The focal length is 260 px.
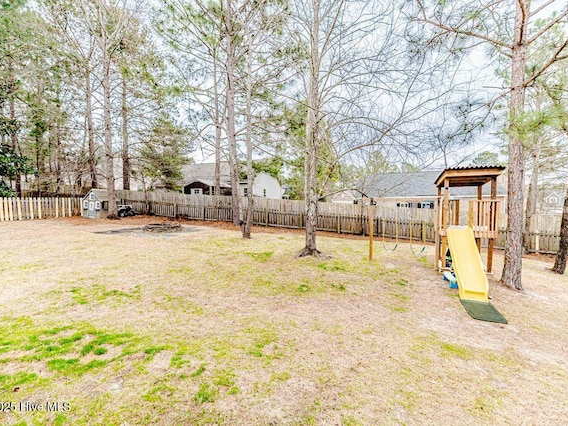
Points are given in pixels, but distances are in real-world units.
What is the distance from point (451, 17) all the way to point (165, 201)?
14254 millimetres

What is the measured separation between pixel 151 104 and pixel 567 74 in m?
16.0

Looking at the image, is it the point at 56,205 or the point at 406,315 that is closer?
the point at 406,315

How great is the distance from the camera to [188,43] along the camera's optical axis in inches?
306

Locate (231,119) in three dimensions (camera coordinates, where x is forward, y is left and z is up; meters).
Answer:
(9.03, 1.80, 3.27)

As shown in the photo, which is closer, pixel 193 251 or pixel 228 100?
pixel 193 251

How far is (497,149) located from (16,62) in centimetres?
2104

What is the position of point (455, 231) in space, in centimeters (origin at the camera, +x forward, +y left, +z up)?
(554, -387, -41)

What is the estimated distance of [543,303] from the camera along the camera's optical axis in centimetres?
435

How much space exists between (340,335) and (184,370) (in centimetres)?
173

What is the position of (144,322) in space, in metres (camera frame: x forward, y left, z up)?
(3.25, 1.70, -1.34)

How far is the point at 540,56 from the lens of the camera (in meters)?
5.77

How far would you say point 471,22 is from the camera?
4758 mm

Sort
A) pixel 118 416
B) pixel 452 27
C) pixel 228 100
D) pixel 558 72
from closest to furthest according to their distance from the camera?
pixel 118 416 → pixel 452 27 → pixel 558 72 → pixel 228 100

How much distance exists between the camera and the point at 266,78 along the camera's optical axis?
8739 mm

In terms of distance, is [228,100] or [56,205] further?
[56,205]

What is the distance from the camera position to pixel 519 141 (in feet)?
14.5

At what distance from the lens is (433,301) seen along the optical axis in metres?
4.27

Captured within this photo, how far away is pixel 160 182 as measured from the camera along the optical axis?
1885 cm

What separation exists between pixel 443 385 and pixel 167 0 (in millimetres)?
9512

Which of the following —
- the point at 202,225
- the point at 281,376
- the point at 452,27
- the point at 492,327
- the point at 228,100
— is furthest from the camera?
the point at 202,225

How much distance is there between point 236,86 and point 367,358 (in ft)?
32.9

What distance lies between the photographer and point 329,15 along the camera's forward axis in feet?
19.0
